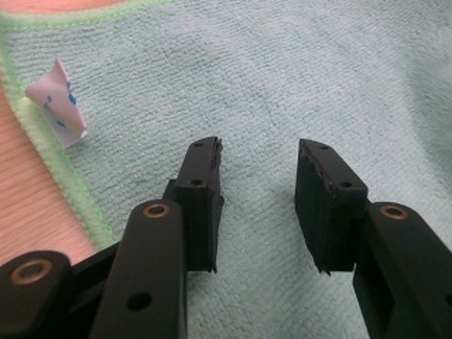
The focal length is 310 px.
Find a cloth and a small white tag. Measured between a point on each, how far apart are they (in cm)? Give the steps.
Cloth: at (397, 81), depth ≈ 16.6 cm
Small white tag: at (50, 95), depth ≈ 9.0 cm
Offset across the image ≈ 14.4 cm
Depth offset = 16.6 − 9.0 = 7.6 cm
Total distance = √(offset across the image² + depth offset²) = √(14.4² + 7.6²) = 16.3 cm
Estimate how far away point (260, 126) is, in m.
0.119
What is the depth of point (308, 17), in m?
0.167
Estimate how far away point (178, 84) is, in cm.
11.6
